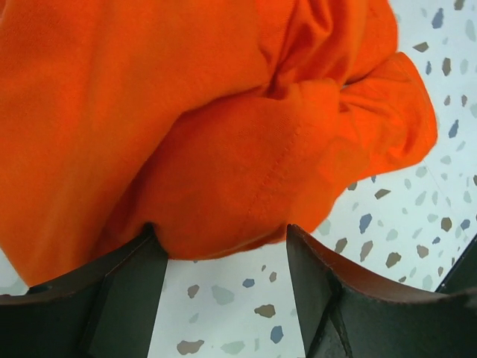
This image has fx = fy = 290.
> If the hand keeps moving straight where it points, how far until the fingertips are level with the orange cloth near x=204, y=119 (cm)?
Approx. 1.6 cm.
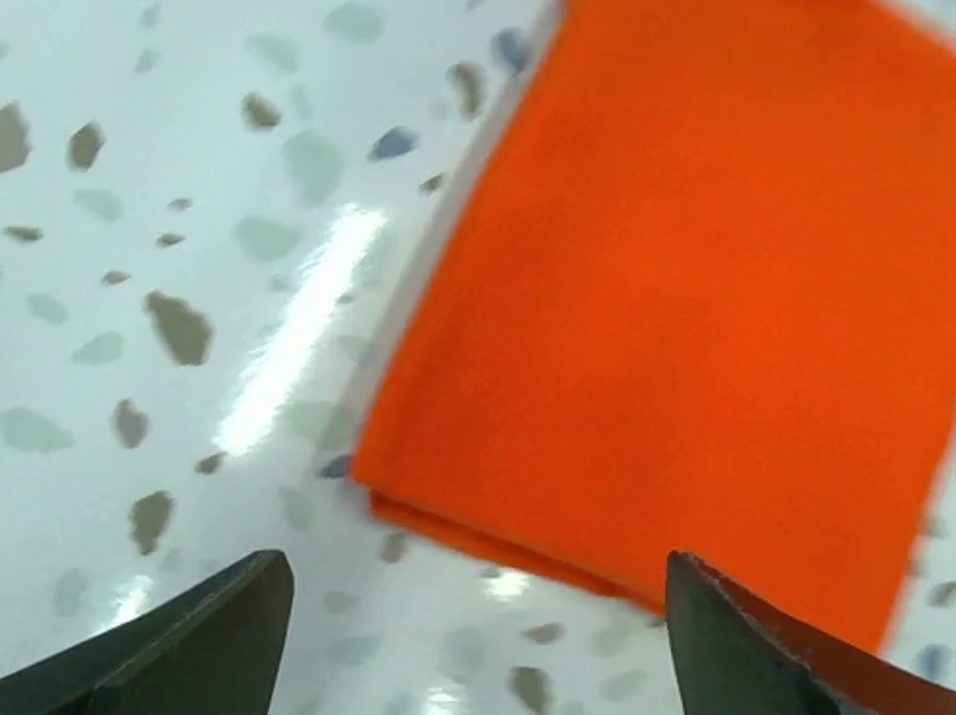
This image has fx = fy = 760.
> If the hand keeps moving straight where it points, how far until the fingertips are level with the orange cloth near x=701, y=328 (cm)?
Approx. 12.5 cm.
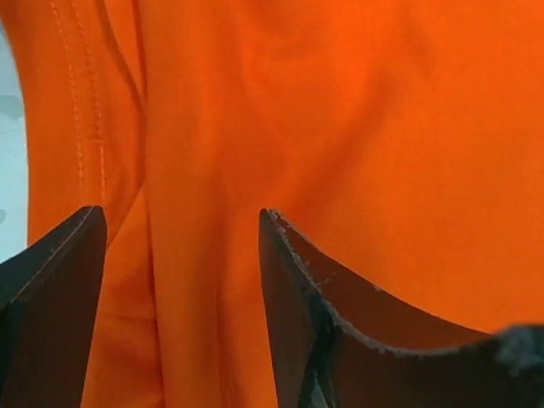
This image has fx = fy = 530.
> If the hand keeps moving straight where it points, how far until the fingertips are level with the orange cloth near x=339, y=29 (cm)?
Approx. 7.4 cm.
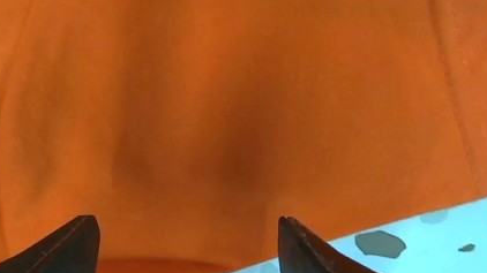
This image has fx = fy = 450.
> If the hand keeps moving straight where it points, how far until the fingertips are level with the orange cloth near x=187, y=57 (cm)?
Approx. 4.2 cm.
